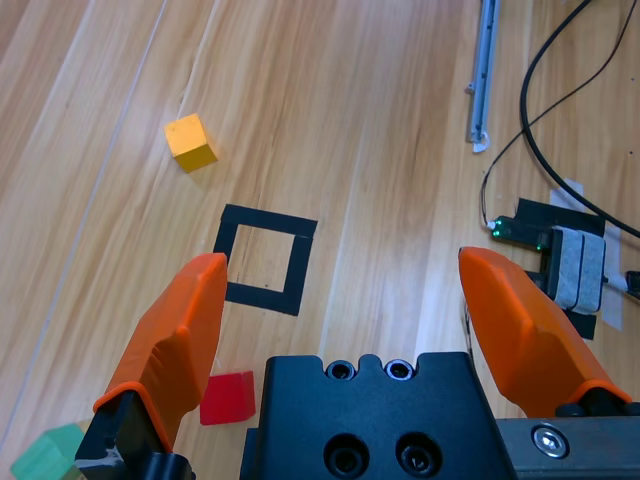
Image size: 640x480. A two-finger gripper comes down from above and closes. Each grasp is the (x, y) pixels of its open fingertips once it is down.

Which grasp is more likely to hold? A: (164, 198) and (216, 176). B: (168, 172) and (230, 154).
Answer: B

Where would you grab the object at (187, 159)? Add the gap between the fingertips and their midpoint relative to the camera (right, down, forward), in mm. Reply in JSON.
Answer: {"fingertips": [[169, 158], [220, 137]], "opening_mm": 61, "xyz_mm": [-138, -106, 438]}

